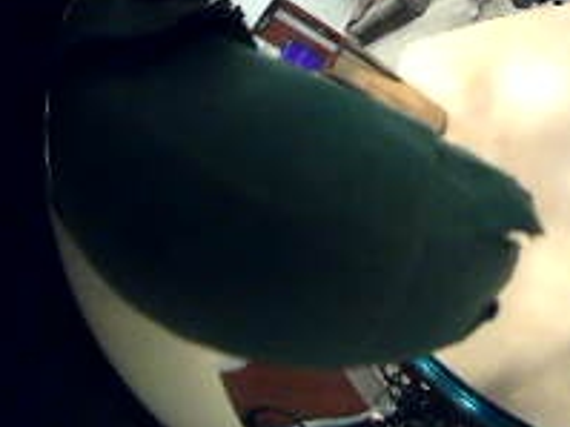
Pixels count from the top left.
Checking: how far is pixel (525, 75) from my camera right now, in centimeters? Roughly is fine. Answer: Roughly 15 centimeters from the viewpoint.
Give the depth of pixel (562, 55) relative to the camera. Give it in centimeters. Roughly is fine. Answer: The depth is 7 centimeters.
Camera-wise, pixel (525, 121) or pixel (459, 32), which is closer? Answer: Pixel (525, 121) is nearer.
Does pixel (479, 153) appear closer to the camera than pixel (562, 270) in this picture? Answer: No.
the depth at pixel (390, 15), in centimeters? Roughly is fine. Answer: 192 centimeters, roughly.
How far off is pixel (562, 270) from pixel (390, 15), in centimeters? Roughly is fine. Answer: I get 339 centimeters.
